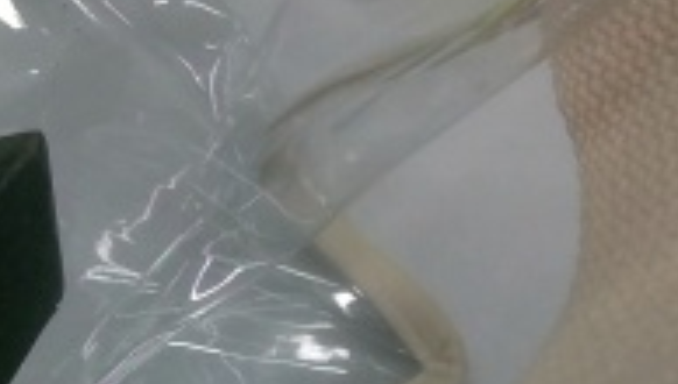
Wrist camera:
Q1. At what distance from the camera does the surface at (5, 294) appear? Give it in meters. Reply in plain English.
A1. The depth of the surface at (5, 294) is 0.080m.

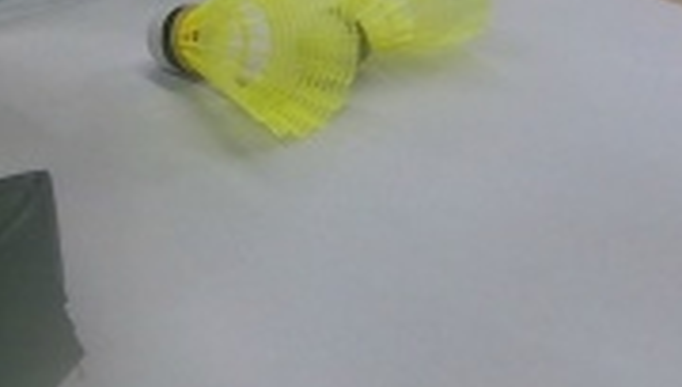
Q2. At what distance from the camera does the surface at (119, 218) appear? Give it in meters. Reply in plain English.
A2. The depth of the surface at (119, 218) is 0.246m.

